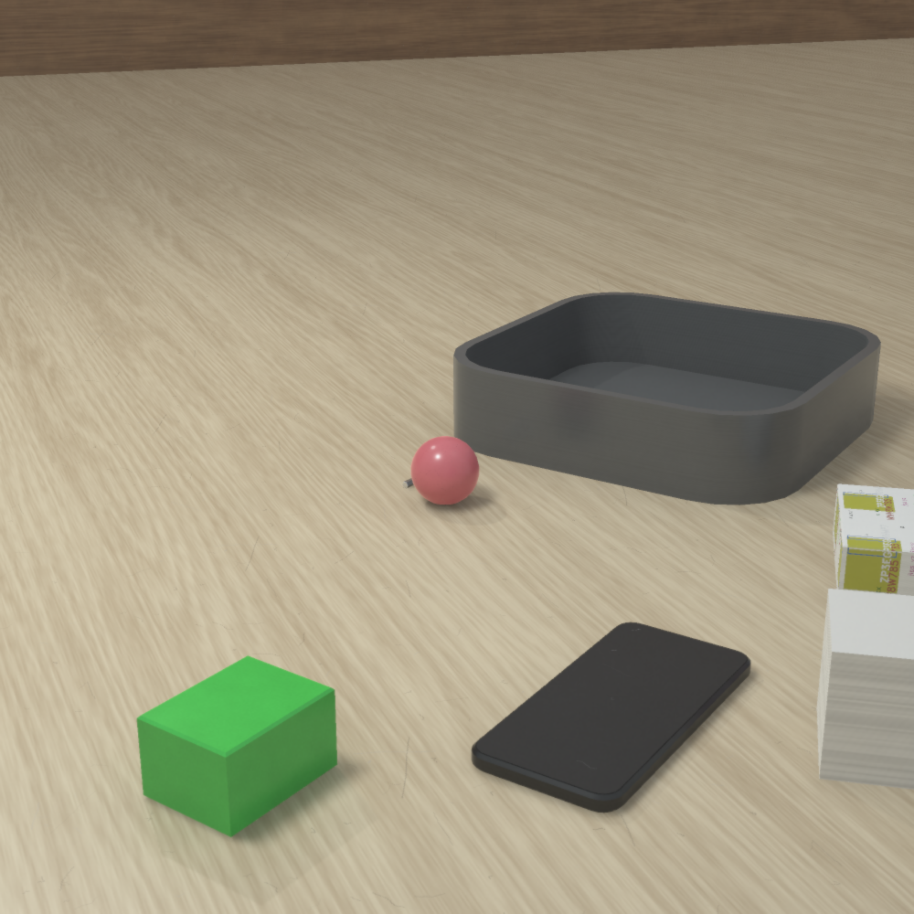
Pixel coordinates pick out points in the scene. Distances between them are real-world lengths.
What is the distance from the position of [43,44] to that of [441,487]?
2460 millimetres

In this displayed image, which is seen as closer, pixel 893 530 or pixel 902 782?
pixel 902 782

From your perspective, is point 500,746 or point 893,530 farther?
point 893,530

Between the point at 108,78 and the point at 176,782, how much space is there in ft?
8.58

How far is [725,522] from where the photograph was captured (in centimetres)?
83.2

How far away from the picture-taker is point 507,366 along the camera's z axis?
1016 millimetres

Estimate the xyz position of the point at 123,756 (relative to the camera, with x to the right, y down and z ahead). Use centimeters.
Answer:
(-13.7, 12.3, 60.4)

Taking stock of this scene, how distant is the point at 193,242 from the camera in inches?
59.77

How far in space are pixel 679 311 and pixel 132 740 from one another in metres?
0.60

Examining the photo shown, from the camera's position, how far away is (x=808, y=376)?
3.409ft

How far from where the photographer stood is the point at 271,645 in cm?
69.4

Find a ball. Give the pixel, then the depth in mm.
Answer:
(444, 470), 833 mm

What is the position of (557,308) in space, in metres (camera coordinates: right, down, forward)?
(0.072, -0.107, 1.061)

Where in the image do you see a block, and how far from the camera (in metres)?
(238,744), 0.544 metres

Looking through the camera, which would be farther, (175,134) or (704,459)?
(175,134)

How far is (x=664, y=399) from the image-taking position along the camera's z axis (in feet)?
3.37

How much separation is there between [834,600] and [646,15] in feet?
10.19

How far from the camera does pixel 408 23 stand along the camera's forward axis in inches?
128.84

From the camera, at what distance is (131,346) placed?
3.811 feet
